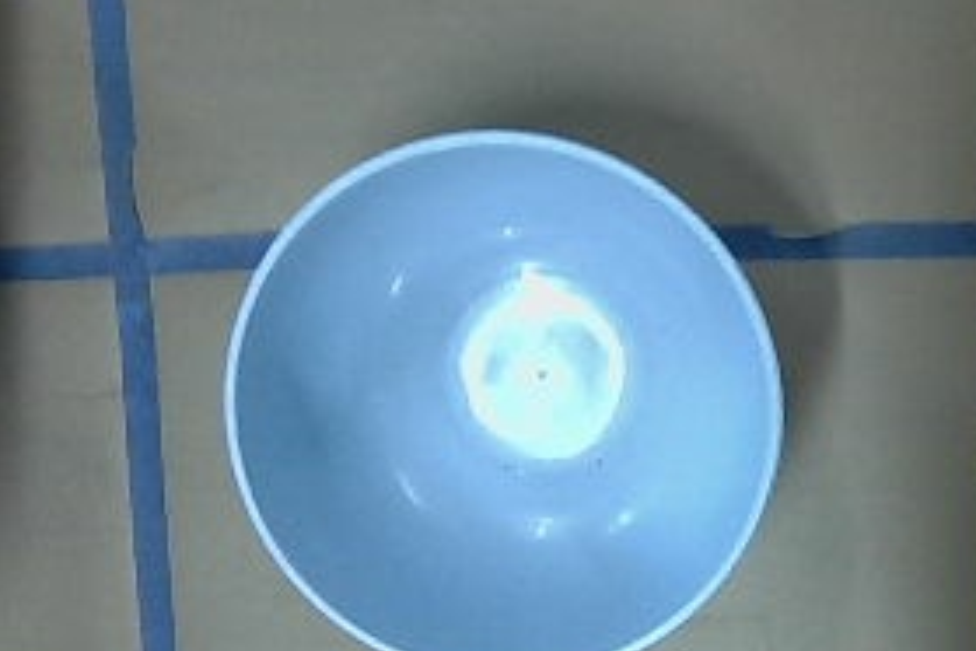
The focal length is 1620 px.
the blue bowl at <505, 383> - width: 13 cm
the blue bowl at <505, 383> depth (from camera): 44 cm
